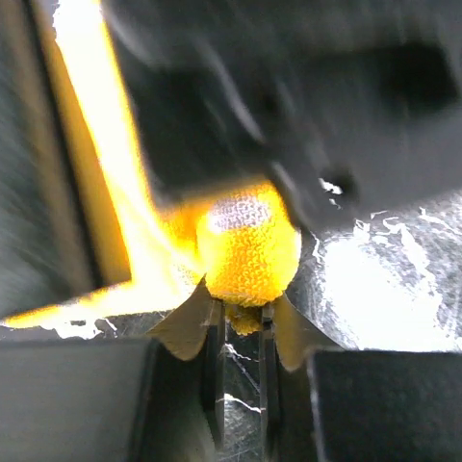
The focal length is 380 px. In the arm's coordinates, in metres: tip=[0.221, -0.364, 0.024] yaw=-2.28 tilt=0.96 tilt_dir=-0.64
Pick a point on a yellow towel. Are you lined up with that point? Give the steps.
Yellow towel: at (234, 238)
Spot straight below the gripper: (244, 283)
Offset right in the picture ≈ 0.002 m
Offset up in the picture ≈ 0.014 m
Picture right, in the arm's axes = (cos(yaw), sin(yaw)) = (cos(-2.28), sin(-2.28)) = (-0.651, -0.759)
Picture up, in the arm's axes = (-sin(yaw), cos(yaw)) = (0.759, -0.651)
Move = offset right × picture right + offset up × picture up = 0.002 × (-0.651, -0.759) + 0.014 × (0.759, -0.651) = (0.009, -0.011) m
Goal = tip + move = (0.221, -0.364) + (0.009, -0.011) = (0.230, -0.375) m
Distance to move = √(0.009² + (-0.011)²) = 0.014 m
Lined up (within 0.02 m)? 0.014 < 0.02, so yes
